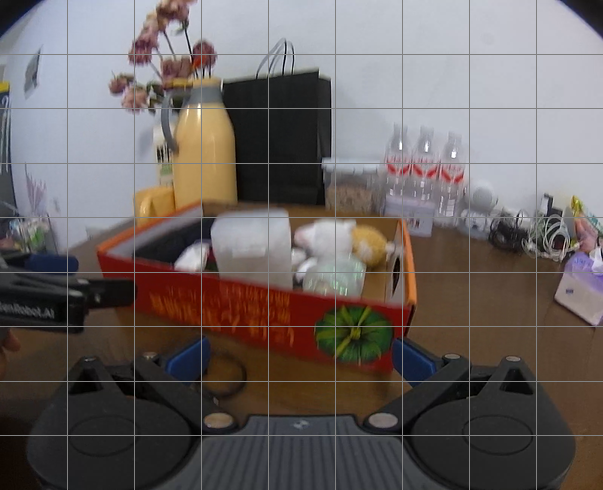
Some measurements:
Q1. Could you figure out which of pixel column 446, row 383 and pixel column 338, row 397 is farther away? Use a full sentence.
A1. Of pixel column 446, row 383 and pixel column 338, row 397, the one with the larger depth is pixel column 338, row 397.

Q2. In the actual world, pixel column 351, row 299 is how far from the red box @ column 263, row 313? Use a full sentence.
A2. The distance of pixel column 351, row 299 from the red box @ column 263, row 313 is about 7.0 cm.

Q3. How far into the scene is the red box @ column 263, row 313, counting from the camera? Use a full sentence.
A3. Along the camera's viewing axis, the red box @ column 263, row 313 is 21.3 cm out.

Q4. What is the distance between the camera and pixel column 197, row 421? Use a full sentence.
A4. Pixel column 197, row 421 has a depth from the camera of 5.5 cm.

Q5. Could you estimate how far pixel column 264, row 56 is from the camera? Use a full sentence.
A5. Along the camera's viewing axis, pixel column 264, row 56 is 56.7 cm out.

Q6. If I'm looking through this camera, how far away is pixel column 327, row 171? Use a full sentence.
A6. In camera coordinates, pixel column 327, row 171 has a depth of 53.5 cm.

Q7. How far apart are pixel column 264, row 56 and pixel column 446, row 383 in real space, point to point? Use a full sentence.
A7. Taking depth into account, pixel column 264, row 56 and pixel column 446, row 383 are 78.8 cm apart.

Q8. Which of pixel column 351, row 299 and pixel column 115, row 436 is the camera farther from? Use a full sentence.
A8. Measured from the camera, the farther of pixel column 351, row 299 and pixel column 115, row 436 is pixel column 351, row 299.

